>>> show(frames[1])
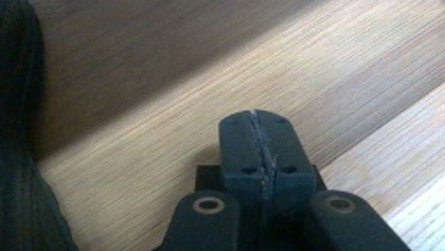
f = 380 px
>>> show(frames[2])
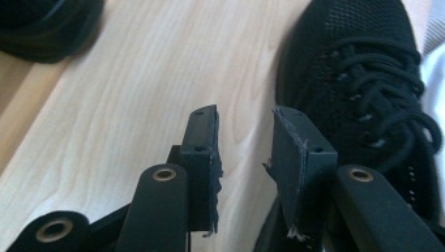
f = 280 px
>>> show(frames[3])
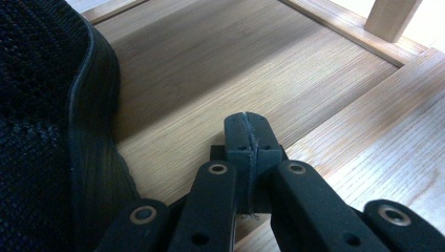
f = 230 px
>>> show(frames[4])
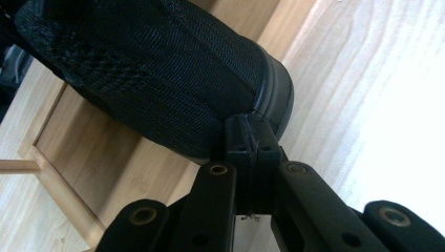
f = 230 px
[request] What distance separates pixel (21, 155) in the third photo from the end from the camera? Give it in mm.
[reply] It's about 223 millimeters away.
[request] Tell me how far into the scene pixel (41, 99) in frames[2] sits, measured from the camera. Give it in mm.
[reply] That's 232 millimeters.
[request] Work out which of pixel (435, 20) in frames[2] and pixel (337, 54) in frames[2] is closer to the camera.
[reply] Pixel (337, 54) in frames[2], by the look of it.
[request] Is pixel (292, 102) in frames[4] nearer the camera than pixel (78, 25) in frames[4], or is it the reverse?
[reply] Looks like pixel (78, 25) in frames[4].
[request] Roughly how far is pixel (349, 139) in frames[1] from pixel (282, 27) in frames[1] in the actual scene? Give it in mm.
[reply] 54 millimeters or so.
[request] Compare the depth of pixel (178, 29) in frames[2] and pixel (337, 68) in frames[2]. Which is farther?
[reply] My answer is pixel (178, 29) in frames[2].
